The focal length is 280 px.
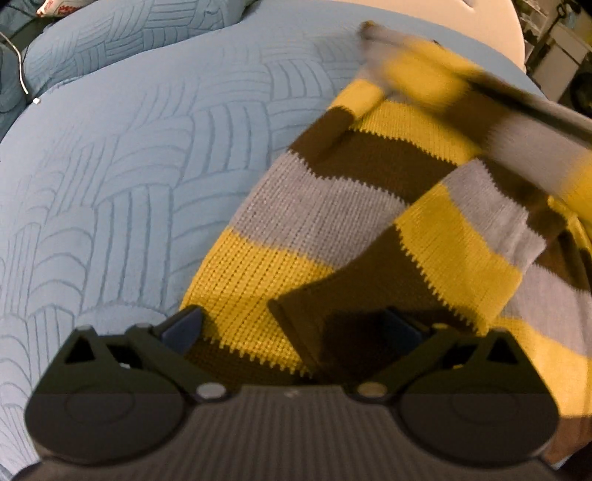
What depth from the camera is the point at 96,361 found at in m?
0.062

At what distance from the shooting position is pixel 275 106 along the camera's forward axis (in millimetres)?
224

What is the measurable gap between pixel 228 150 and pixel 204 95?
9.7cm

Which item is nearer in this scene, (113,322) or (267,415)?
(267,415)

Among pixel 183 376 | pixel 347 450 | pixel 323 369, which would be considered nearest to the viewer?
pixel 347 450

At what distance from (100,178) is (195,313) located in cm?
16.2

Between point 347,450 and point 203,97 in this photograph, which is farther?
point 203,97

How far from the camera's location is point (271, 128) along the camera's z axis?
0.210m

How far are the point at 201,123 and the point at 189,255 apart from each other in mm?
125

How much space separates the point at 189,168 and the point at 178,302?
10.1cm

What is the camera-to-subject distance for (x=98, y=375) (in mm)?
57

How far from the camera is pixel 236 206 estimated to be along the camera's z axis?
0.580 feet

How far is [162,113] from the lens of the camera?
0.742ft

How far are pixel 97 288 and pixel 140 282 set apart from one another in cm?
3.5

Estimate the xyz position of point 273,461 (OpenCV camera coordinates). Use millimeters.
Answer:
(-4, 39, 40)

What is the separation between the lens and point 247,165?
7.55 inches

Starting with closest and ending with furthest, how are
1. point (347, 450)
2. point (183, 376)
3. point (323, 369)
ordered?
point (347, 450), point (183, 376), point (323, 369)

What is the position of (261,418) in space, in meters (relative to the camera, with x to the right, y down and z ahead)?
(-0.007, 0.036, 0.052)

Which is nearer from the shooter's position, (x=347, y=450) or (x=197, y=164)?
(x=347, y=450)

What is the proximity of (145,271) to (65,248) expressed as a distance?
0.084 metres

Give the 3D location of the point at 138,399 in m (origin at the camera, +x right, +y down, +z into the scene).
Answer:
(-0.037, 0.036, 0.052)

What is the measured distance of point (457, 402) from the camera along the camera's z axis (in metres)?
0.050

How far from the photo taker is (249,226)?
0.156m
